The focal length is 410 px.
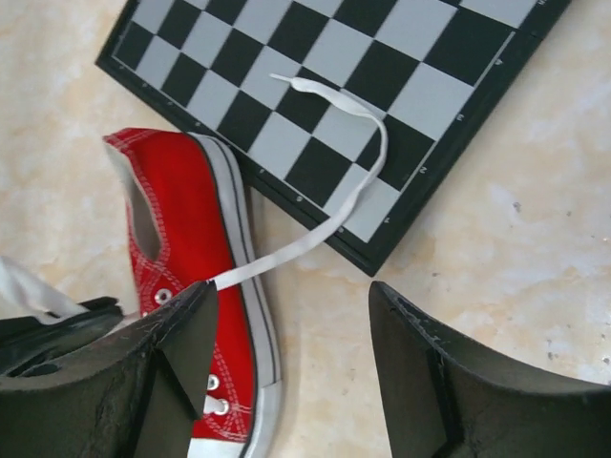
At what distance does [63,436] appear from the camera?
0.05m

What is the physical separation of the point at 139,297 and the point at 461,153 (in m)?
0.21

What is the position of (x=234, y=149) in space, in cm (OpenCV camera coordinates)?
(-5.1, -5.7, 29.8)

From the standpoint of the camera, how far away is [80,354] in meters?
0.08

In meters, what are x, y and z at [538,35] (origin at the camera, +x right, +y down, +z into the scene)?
(0.126, -0.105, 0.223)

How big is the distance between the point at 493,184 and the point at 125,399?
0.756ft

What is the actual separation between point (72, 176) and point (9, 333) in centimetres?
23.3

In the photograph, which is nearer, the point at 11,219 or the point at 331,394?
the point at 331,394

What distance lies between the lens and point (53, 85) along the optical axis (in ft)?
1.40

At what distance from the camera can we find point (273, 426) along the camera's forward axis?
0.906 feet

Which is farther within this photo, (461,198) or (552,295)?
(461,198)

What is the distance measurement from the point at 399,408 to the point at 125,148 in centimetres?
21.6

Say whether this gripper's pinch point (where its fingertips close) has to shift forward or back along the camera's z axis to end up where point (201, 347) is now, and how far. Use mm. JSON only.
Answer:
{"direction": "back", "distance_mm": 22}

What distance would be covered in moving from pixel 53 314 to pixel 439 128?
0.24 metres

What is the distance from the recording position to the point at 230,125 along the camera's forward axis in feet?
0.99

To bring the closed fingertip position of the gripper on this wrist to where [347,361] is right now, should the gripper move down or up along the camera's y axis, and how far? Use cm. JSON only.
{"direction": "down", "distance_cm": 6.5}

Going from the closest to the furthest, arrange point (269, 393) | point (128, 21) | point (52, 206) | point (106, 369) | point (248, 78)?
point (106, 369), point (269, 393), point (248, 78), point (128, 21), point (52, 206)

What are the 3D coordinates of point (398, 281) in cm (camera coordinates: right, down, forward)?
(5.9, 3.3, 26.1)

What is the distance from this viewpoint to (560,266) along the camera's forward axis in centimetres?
22.5

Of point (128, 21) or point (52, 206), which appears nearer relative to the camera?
point (128, 21)

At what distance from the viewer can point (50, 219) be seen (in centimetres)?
40.7

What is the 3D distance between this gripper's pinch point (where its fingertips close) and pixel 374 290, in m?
0.03

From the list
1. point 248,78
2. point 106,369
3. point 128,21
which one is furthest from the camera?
point 128,21

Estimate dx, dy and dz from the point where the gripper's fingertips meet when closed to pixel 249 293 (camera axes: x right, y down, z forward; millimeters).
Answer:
(-31, 21, 120)

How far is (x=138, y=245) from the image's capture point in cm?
25.7

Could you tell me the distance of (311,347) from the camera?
28.0 centimetres

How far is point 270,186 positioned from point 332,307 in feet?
0.30
